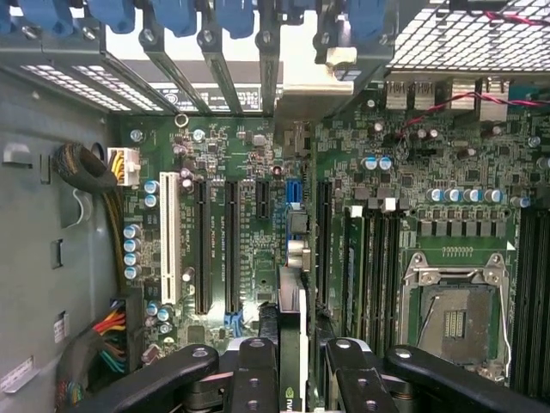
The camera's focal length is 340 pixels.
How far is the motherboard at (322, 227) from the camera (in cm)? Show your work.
True span: about 27.5 cm
Edges: (125, 212), (520, 242)
Apparent span = sqrt((520 - 125)^2 + (242 - 212)^2) = 396 px
Depth = focal length * true span / apparent span = 340 * 27.5 / 396 = 23.6 cm
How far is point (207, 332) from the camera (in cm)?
23.6
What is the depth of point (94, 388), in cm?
18.7
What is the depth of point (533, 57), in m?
0.169
